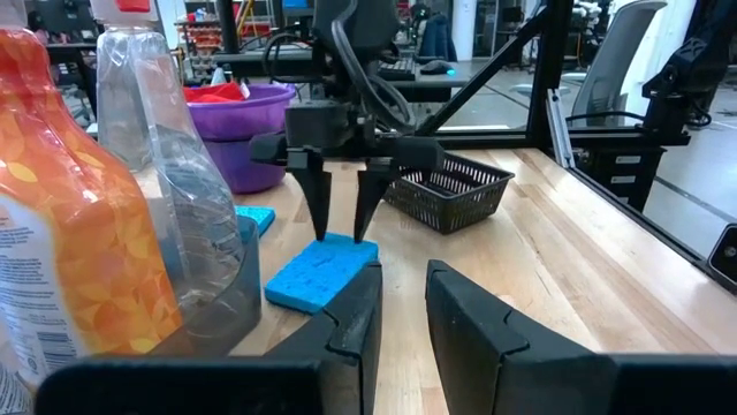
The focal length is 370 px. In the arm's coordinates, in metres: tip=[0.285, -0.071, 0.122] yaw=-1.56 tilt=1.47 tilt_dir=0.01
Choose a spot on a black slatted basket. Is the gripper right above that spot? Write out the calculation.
Black slatted basket: at (426, 191)
Where the gripper would land: below the image
Offset right in the image ≈ 0.049 m
Offset up in the image ≈ 0.292 m
Image right, in the arm's axes = (cos(yaw), sin(yaw)) = (cos(-1.56), sin(-1.56)) = (0.011, -1.000)
Image up, in the arm's axes = (-sin(yaw), cos(yaw)) = (1.000, 0.011)
Move = offset right * image right + offset up * image up = 0.049 * (0.011, -1.000) + 0.292 * (1.000, 0.011) = (0.293, -0.046) m
Goal = tip + move = (0.285, -0.071) + (0.293, -0.046) = (0.578, -0.117) m
Length of the move = sqrt(0.293^2 + (-0.046)^2) = 0.297 m
Lined up (within 0.02 m)? 0.297 >= 0.02, so no
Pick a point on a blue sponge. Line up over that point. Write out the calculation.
Blue sponge: at (303, 287)
Where the gripper would land: below the image
Offset right in the image ≈ -0.069 m
Offset up in the image ≈ 0.163 m
Image right, in the arm's axes = (cos(yaw), sin(yaw)) = (cos(-1.56), sin(-1.56)) = (0.011, -1.000)
Image up, in the arm's axes = (-sin(yaw), cos(yaw)) = (1.000, 0.011)
Move = offset right * image right + offset up * image up = -0.069 * (0.011, -1.000) + 0.163 * (1.000, 0.011) = (0.162, 0.071) m
Goal = tip + move = (0.285, -0.071) + (0.162, 0.071) = (0.447, 0.000) m
Length of the move = sqrt(0.162^2 + 0.071^2) = 0.177 m
Lined up before the move (within 0.02 m)? 0.177 >= 0.02, so no
